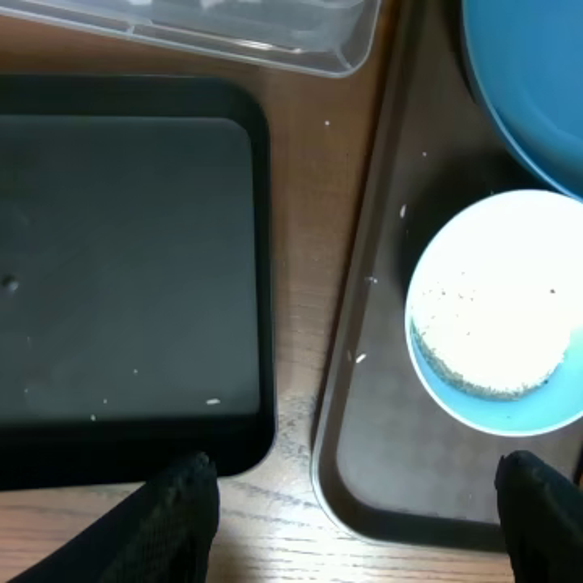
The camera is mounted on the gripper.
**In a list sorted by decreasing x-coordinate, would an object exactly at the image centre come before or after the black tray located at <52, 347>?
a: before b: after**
a

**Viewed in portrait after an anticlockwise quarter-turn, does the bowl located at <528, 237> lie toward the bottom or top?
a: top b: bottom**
a

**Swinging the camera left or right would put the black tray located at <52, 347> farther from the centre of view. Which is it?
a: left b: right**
b

